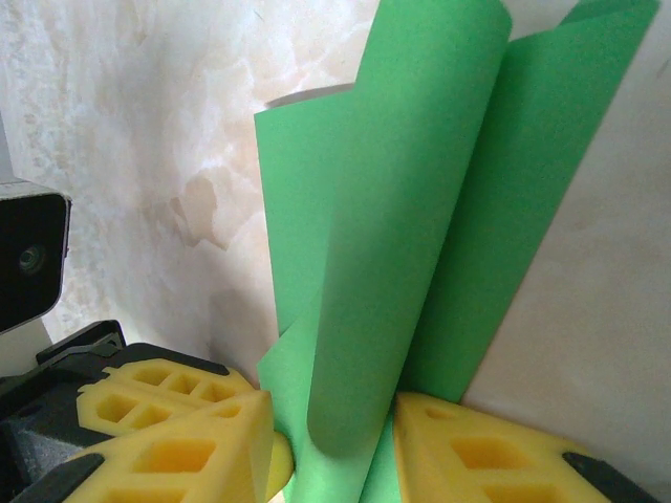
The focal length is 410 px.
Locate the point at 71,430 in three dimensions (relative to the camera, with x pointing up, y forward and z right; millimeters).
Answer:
(-47, 109, -70)

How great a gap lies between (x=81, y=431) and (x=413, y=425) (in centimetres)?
9.0

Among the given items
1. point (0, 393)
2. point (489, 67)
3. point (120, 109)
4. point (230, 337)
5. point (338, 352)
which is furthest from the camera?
point (120, 109)

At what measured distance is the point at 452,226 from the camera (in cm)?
7.7

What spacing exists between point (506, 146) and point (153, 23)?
15.0cm

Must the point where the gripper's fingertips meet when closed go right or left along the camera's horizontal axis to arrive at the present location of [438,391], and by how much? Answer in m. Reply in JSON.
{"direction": "right", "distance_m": 0.021}

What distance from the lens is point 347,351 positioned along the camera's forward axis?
0.262 feet

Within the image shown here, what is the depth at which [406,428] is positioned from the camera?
0.082 m

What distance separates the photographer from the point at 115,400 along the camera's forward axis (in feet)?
0.408

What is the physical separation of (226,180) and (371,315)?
83 mm

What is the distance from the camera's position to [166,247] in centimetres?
18.6

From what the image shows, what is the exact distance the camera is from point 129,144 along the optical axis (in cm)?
19.7

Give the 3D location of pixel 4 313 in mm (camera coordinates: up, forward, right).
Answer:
(-18, 125, -101)

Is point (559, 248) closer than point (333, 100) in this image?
Yes

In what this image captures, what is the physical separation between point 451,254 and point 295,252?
46mm

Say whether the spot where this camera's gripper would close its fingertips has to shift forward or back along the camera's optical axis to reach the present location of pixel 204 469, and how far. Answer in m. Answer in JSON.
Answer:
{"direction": "back", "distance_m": 0.033}

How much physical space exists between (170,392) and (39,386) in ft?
0.135

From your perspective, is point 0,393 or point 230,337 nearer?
point 0,393

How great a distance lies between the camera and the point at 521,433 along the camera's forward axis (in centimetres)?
7.1

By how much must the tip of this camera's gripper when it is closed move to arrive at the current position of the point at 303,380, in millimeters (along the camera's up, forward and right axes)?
(0, 25, -10)

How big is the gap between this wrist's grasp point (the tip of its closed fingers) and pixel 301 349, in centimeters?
2.7

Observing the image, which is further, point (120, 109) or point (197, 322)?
point (120, 109)

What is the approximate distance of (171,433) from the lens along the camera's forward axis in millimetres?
71

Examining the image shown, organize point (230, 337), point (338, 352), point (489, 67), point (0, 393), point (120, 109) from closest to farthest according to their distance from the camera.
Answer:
point (489, 67) → point (338, 352) → point (0, 393) → point (230, 337) → point (120, 109)

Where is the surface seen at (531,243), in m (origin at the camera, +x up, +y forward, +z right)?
(0.002, 0.068, 0.032)

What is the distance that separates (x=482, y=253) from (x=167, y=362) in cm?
11.8

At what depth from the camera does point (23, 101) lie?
382mm
